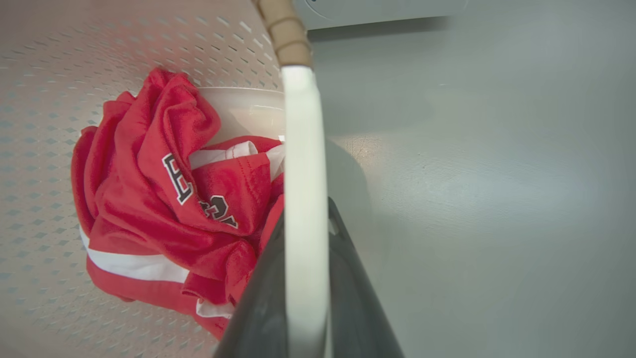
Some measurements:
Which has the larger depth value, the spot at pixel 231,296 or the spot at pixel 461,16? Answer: The spot at pixel 461,16
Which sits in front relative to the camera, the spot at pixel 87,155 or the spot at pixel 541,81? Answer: The spot at pixel 87,155
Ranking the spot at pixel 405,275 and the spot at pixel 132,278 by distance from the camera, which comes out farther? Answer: The spot at pixel 405,275
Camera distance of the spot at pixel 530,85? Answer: 0.197 meters
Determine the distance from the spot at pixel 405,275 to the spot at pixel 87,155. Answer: 0.268 meters
